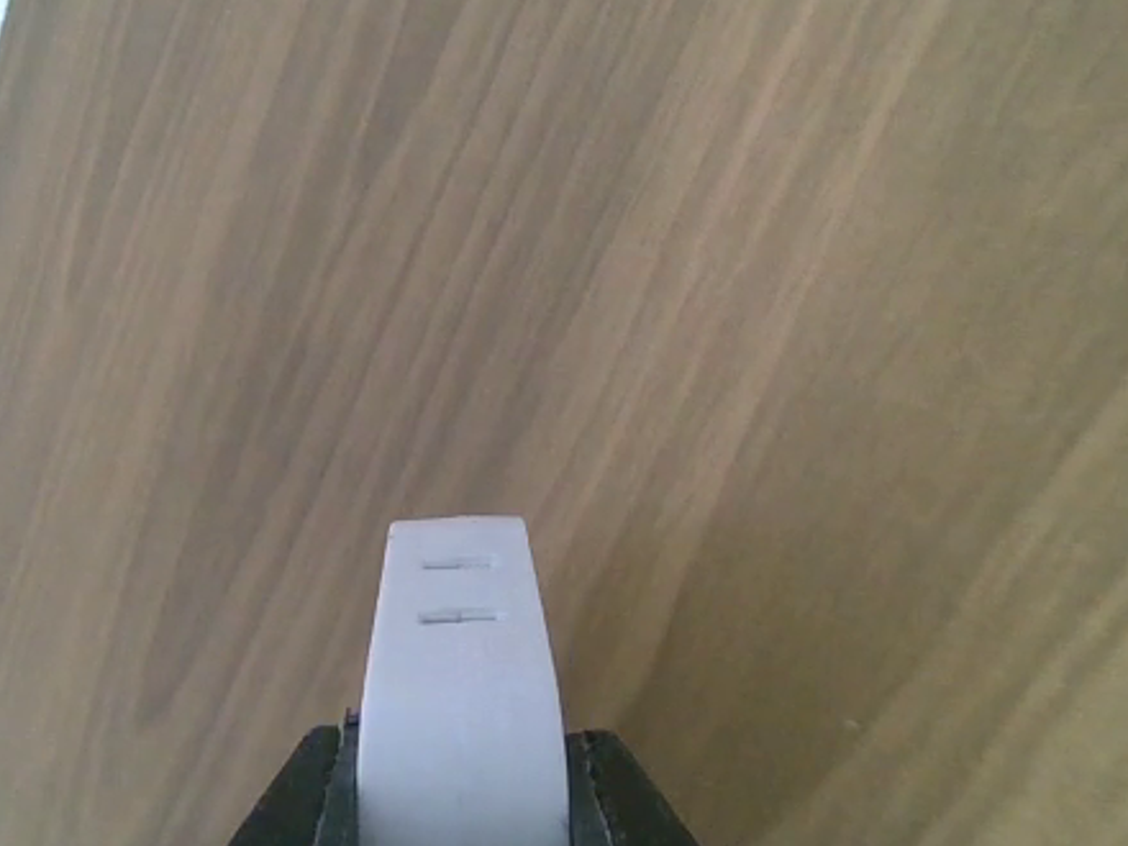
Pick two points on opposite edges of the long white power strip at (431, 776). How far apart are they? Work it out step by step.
Real span ≈ 1.6 cm
Edge pixels: (357, 776), (565, 776)
Span in the image = 565 - 357 = 208 px
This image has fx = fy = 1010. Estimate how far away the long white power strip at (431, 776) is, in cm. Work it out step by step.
Distance from the camera = focal length * real span / span in the image = 1010 * 1.6 / 208 = 7.8 cm
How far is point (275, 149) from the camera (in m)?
0.181
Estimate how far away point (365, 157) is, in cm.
16.7
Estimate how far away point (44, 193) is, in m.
0.227
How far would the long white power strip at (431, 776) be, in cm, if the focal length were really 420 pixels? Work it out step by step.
Distance from the camera = focal length * real span / span in the image = 420 * 1.6 / 208 = 3.2 cm
